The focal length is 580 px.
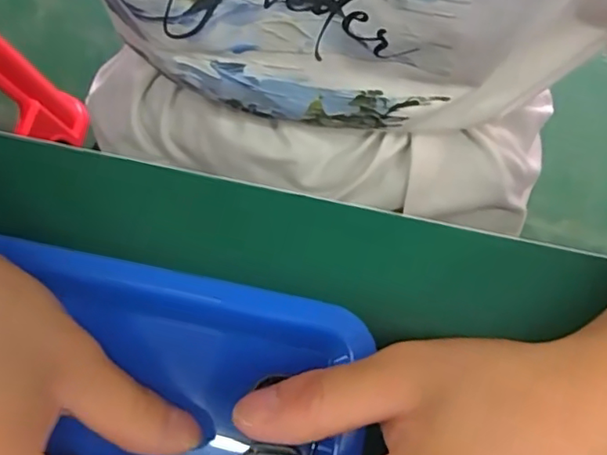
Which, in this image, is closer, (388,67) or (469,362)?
(469,362)

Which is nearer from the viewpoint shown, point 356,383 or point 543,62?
point 356,383

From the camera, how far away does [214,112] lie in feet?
1.220

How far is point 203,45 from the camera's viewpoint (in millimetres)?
301

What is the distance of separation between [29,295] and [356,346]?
11.5cm

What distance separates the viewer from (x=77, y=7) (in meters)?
1.132

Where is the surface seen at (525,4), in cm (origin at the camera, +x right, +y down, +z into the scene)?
(9.0, -9.0, 23.4)

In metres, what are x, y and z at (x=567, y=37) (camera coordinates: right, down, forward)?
(0.129, -0.093, 0.283)

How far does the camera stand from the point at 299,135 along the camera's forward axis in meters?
0.364

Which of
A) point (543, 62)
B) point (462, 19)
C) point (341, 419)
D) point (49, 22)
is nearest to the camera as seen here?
point (341, 419)

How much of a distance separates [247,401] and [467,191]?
22.5 cm

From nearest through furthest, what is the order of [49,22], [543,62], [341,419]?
[341,419] → [543,62] → [49,22]

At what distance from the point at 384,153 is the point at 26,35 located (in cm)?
98.3

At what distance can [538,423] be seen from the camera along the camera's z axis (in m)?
0.172

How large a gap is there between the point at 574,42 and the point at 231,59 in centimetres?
17.4

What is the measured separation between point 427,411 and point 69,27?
45.15 inches

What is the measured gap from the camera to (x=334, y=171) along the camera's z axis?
0.370 metres

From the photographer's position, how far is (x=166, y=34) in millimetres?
291

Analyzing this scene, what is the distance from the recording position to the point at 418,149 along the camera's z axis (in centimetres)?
35.7

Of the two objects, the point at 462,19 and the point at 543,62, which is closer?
the point at 462,19

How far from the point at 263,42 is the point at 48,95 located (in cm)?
75.7

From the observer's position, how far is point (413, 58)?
11.38 inches

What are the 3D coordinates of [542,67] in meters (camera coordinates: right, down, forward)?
(0.122, -0.081, 0.295)
